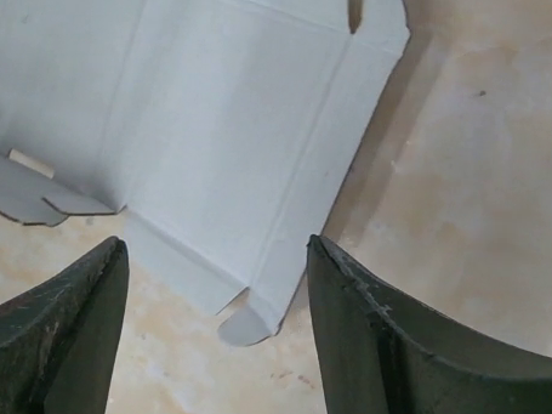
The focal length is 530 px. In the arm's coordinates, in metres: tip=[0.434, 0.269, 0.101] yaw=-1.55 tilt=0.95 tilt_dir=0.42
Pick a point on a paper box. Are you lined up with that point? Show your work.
Paper box: at (182, 81)
Going straight down, the gripper lands at: (311, 218)
Gap right in the picture ≈ -0.062 m
Gap up in the picture ≈ 0.061 m
Picture right, in the arm's axes = (cos(yaw), sin(yaw)) = (cos(-1.55), sin(-1.55)) = (0.021, -1.000)
Picture up, in the arm's axes = (-sin(yaw), cos(yaw)) = (1.000, 0.021)
Move = gap right × picture right + gap up × picture up = -0.062 × (0.021, -1.000) + 0.061 × (1.000, 0.021) = (0.060, 0.063) m
Target = tip + move = (0.434, 0.269) + (0.060, 0.063) = (0.494, 0.332) m
Distance to move = √(0.060² + 0.063²) = 0.087 m
Lined up (within 0.02 m)? 0.087 ≥ 0.02, so no
